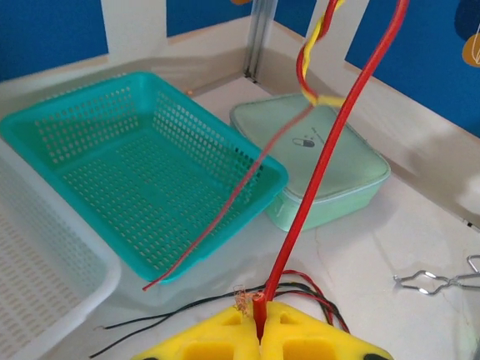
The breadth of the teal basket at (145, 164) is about 0.294 meters.
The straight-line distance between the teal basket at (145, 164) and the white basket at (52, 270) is 0.230 meters.
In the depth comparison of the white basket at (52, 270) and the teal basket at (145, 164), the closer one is the white basket.
